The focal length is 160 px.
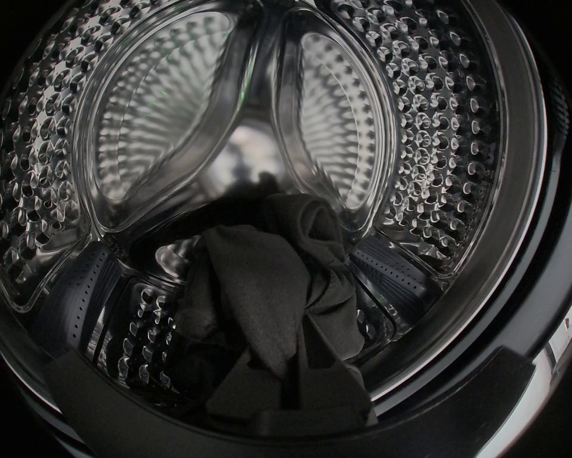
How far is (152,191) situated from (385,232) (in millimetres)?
380

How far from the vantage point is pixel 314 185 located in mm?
224

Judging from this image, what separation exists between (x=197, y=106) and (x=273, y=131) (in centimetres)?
9.3

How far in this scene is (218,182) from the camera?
167 mm

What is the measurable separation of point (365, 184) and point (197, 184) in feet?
0.92

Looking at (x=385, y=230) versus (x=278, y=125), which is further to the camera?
(x=385, y=230)

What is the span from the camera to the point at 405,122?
185 millimetres

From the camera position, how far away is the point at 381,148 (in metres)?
0.24

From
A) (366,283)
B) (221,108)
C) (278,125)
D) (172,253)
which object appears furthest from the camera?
(366,283)

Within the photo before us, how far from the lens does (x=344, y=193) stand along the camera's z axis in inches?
10.32

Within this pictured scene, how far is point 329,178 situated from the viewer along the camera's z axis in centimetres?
23.4

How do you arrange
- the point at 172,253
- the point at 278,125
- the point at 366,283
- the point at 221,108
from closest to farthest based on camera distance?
the point at 221,108 < the point at 278,125 < the point at 172,253 < the point at 366,283

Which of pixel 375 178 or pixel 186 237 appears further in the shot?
pixel 375 178

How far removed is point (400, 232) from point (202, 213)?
0.32 metres

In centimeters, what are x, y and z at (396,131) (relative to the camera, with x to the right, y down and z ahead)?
(19.5, -17.1, 20.7)

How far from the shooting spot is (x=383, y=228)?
0.28 metres

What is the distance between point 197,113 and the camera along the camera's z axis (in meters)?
0.13

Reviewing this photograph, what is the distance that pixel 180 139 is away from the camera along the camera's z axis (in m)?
0.14

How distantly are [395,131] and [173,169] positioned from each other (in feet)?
1.12

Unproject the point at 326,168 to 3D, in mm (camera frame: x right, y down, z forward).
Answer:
(64, -93, 226)

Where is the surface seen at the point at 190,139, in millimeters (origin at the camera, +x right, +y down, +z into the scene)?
(-104, -99, 140)

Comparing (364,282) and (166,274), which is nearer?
(166,274)

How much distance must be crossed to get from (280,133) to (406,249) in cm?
26.9
